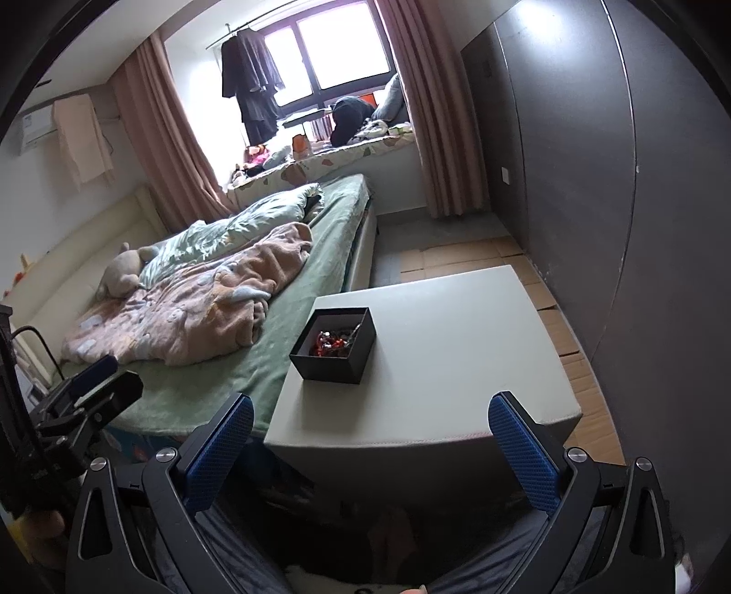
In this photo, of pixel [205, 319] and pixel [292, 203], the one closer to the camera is pixel [205, 319].
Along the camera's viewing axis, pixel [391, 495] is forty-nine centimetres out.
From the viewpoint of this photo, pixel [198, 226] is one hundred thirty-eight centimetres away.
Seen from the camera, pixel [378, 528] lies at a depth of fifty-one centimetres.
